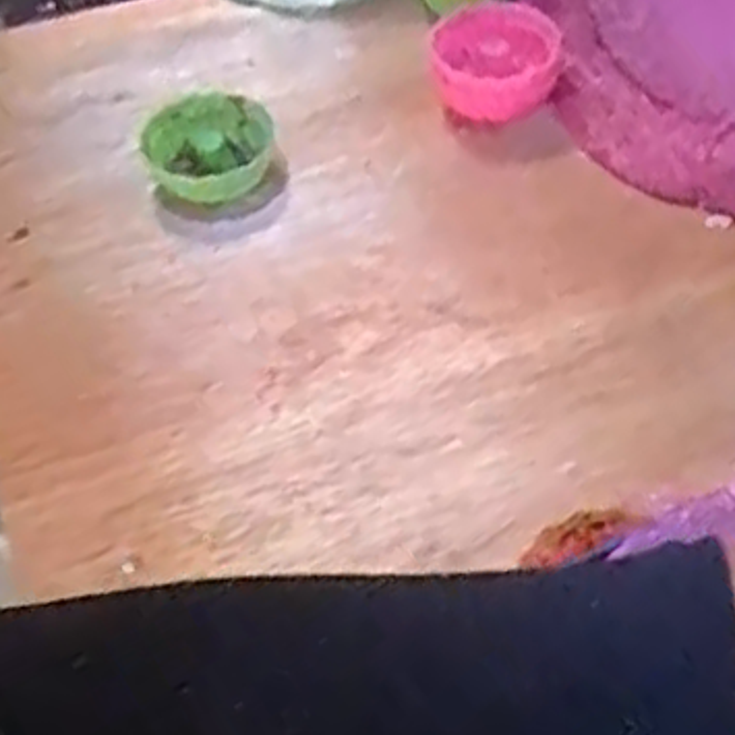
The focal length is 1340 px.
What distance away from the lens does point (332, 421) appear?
53.2 centimetres

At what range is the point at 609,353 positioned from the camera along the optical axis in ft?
1.785

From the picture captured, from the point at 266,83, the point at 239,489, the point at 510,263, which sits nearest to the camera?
the point at 239,489

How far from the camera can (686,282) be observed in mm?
565

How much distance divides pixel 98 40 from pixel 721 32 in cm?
33.3

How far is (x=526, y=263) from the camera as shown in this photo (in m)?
0.579

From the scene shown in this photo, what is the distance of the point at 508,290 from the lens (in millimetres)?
570

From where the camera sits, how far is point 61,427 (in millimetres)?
543

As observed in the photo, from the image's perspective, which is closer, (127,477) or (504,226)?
(127,477)

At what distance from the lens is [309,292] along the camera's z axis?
0.576 m

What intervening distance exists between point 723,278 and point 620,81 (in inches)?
4.87

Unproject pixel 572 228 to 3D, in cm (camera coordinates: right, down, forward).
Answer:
(9.1, -6.2, 58.9)

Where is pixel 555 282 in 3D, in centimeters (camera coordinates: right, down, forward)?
(8.1, -3.7, 57.1)

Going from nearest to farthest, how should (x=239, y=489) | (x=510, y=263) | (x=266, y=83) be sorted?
(x=239, y=489)
(x=510, y=263)
(x=266, y=83)

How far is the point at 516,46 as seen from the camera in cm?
62.9

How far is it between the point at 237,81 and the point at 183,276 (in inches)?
5.34

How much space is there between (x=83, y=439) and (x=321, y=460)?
0.317ft

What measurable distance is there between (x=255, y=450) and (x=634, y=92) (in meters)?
0.252

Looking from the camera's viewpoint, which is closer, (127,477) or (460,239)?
(127,477)

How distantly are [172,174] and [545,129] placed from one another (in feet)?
0.575

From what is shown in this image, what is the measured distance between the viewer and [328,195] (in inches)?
24.15

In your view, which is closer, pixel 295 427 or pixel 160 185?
pixel 295 427

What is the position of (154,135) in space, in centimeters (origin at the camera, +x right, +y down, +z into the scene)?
(-9.7, -10.6, 61.6)
